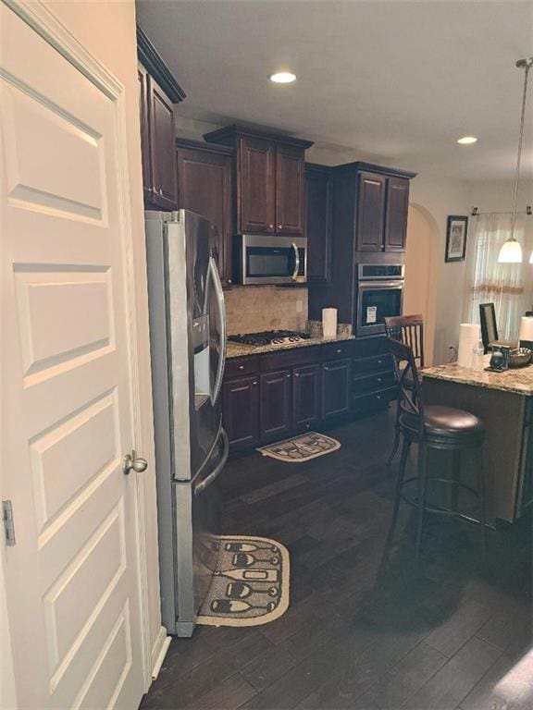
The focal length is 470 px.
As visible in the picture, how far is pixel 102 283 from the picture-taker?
1301mm

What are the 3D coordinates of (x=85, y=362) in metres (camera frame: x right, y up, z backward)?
(-0.47, -0.02, -1.21)

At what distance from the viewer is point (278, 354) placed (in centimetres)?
398

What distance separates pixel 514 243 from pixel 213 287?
2634mm

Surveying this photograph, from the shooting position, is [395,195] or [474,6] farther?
[395,195]

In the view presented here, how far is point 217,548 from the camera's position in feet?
8.12

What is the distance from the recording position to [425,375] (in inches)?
117

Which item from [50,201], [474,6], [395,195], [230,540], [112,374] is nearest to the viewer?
[50,201]

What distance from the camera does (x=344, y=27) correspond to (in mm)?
2357

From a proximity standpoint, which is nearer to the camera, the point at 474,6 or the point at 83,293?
the point at 83,293

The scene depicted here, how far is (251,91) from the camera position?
10.6 feet

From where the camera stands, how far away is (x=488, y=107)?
3.65m

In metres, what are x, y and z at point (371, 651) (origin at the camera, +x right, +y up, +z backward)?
(0.43, -1.21, -1.92)

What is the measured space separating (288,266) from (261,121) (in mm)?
1215

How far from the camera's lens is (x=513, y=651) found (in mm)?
1921

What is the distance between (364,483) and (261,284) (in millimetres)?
1808

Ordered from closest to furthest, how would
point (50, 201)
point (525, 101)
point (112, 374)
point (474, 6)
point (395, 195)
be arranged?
point (50, 201) < point (112, 374) < point (474, 6) < point (525, 101) < point (395, 195)

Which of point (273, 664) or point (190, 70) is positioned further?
point (190, 70)

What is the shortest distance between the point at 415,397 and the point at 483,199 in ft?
17.4

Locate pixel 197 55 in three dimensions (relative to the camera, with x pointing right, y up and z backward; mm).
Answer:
(-392, 1703, -2668)

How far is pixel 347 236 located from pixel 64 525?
3.96 metres

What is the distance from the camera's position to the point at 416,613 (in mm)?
2135

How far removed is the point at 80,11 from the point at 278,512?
2.68 metres
